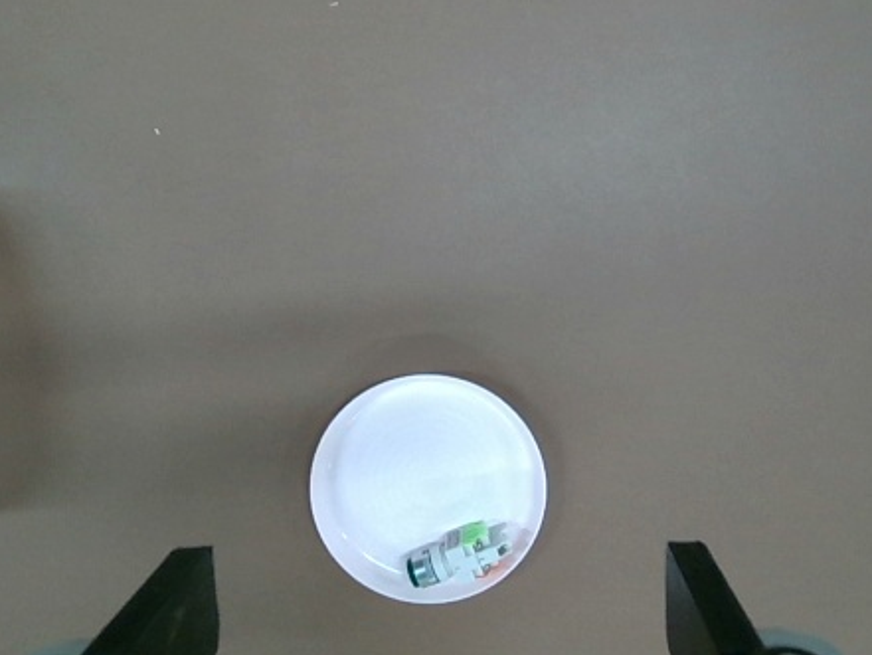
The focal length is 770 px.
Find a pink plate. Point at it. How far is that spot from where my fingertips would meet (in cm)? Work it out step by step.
Where the fingertips would meet: pixel (440, 558), depth ≈ 16.4 cm
Pink plate: pixel (430, 485), depth ≈ 60.2 cm
Forward = object depth − fingertip depth = 60.2 − 16.4 = 43.8 cm
Right of the fingertips ≈ -3.7 cm
Down from the fingertips ≈ 10.2 cm
Distance = √(forward² + right² + down²) = √(43.8² + (-3.7)² + 10.2²) = 45.1 cm
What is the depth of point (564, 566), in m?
0.617
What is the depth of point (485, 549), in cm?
58.5
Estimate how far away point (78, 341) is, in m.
0.596
